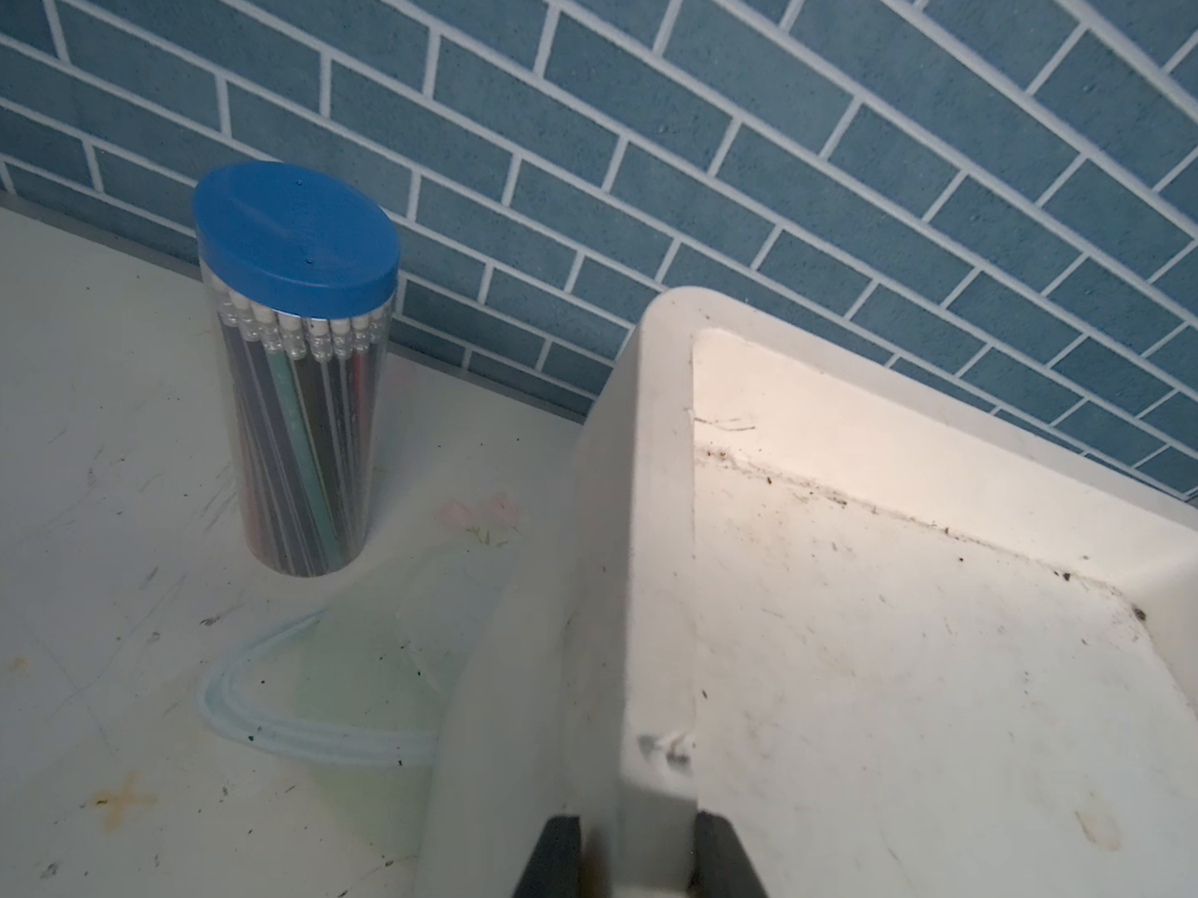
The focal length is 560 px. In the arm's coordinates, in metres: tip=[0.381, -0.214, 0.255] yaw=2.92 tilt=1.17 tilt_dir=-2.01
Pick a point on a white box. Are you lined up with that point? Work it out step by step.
White box: pixel (658, 492)
Where the gripper would land if lowered vertically: (635, 824)
Gap right in the picture ~ -0.005 m, ignoring height (the point only appears right of the landing spot because of the viewpoint)
Gap up in the picture ~ 0.052 m
Picture right, in the arm's axes = (cos(yaw), sin(yaw)) = (cos(2.92), sin(2.92)) = (-0.976, 0.220)
Picture up, in the arm's axes = (-sin(yaw), cos(yaw)) = (-0.220, -0.976)
Move = gap right * picture right + gap up * picture up = -0.005 * (-0.976, 0.220) + 0.052 * (-0.220, -0.976) = (-0.007, -0.052) m
Target = tip + move = (0.381, -0.214) + (-0.007, -0.052) = (0.374, -0.266) m
Distance to move = sqrt((-0.007)**2 + (-0.052)**2) = 0.052 m
Lined up (within 0.02 m)? 0.052 >= 0.02, so no
